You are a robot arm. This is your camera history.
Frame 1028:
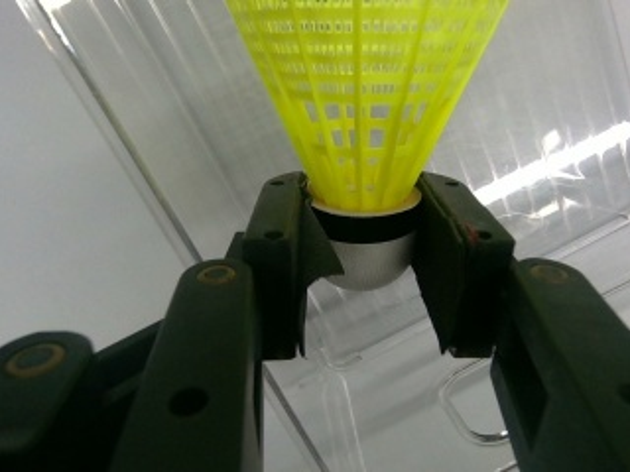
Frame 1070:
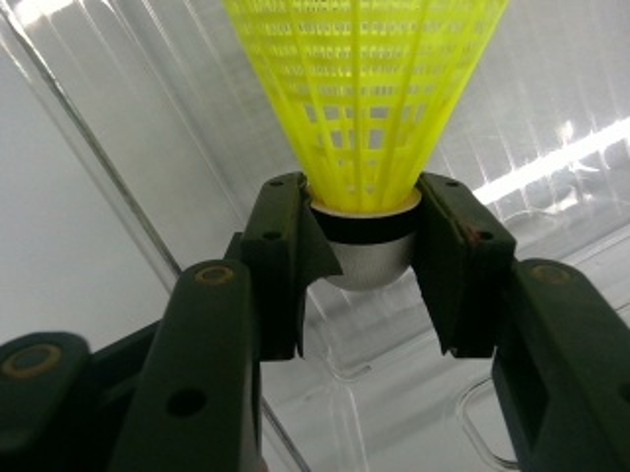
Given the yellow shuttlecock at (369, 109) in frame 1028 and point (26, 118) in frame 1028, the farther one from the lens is point (26, 118) in frame 1028.
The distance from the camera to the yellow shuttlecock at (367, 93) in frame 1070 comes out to 81 mm.
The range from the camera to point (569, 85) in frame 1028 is 156 mm.
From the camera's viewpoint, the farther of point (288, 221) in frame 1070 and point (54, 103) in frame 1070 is point (54, 103) in frame 1070.
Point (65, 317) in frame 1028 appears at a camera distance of 159 mm.
